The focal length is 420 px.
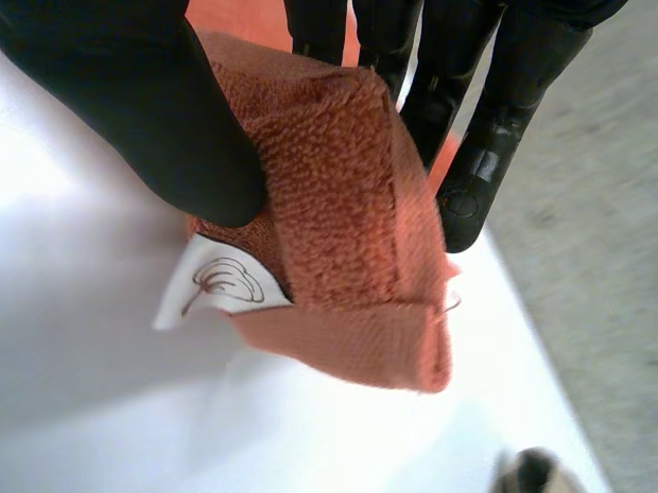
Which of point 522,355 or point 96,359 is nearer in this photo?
point 96,359

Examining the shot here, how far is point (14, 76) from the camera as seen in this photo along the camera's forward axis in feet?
0.596

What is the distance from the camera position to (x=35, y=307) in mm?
150

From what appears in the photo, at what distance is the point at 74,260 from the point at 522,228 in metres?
0.529

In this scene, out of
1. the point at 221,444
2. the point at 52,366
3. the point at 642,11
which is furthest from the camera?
the point at 642,11

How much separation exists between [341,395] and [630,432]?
44.2 centimetres

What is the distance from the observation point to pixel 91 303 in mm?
166

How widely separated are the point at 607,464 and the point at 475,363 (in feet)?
0.836

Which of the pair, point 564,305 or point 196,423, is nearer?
point 196,423

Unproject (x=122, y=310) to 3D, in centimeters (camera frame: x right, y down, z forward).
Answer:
(-8.7, 2.7, 17.4)

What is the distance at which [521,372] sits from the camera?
1.688 ft

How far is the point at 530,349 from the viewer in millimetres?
554

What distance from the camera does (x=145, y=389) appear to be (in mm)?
167

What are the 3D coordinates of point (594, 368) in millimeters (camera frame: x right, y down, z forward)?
(324, 149, 511)

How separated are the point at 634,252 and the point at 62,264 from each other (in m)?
0.560

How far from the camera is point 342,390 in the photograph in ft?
0.822

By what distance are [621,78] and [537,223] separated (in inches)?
7.48

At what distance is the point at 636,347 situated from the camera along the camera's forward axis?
48.6 centimetres

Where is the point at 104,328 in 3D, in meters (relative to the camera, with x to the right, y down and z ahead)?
(-0.090, 0.033, 0.166)

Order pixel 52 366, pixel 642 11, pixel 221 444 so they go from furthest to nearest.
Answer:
pixel 642 11 → pixel 221 444 → pixel 52 366

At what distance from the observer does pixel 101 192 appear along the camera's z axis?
0.189m

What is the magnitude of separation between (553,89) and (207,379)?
547mm

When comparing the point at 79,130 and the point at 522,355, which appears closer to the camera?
the point at 79,130
